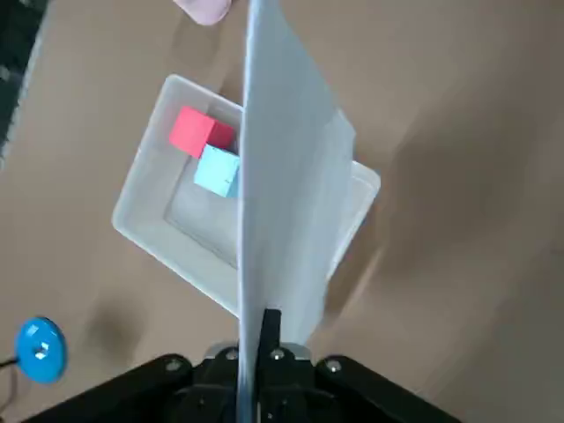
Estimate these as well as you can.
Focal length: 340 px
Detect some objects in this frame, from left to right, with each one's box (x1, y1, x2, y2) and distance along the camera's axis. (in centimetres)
blue round disc: [16, 317, 67, 383]; 71.0 cm
white plastic container: [113, 75, 380, 315]; 57.8 cm
pink object: [169, 107, 234, 159]; 49.6 cm
light blue cube: [194, 145, 240, 197]; 48.5 cm

